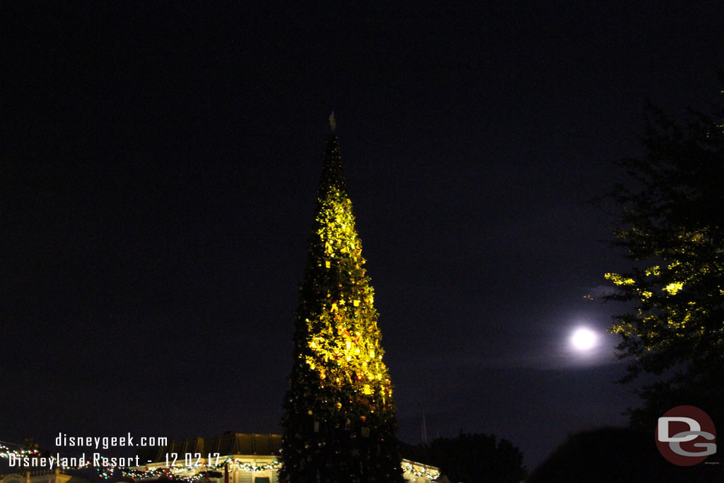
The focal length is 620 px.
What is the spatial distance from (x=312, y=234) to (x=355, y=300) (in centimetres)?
186

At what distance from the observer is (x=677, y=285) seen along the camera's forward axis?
12.3m

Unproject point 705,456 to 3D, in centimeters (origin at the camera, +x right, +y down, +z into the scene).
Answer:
(99, 62, 180)

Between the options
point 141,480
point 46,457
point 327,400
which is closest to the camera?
point 327,400

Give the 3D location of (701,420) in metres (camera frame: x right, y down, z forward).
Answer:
(1.20, 0.63, 2.22)

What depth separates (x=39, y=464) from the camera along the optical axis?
56.5 ft

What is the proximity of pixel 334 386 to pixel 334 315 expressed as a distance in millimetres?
1502

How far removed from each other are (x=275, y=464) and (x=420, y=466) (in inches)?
288

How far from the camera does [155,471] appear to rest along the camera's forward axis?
1942 cm

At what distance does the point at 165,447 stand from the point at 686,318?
20.7m

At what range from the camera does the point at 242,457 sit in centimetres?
2306

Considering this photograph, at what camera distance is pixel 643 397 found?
43.9 feet

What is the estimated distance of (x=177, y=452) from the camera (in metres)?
24.3

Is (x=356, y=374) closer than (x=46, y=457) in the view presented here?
Yes

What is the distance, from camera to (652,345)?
40.5 feet

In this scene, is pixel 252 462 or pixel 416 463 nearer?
pixel 252 462

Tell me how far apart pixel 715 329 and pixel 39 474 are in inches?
1100

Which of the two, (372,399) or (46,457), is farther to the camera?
(46,457)

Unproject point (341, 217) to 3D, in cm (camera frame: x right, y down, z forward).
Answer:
(-49, -56, 1455)

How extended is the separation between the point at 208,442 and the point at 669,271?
60.1ft

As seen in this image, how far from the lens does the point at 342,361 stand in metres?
13.3

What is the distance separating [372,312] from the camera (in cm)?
1410

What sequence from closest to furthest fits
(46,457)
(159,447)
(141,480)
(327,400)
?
(327,400) → (46,457) → (141,480) → (159,447)
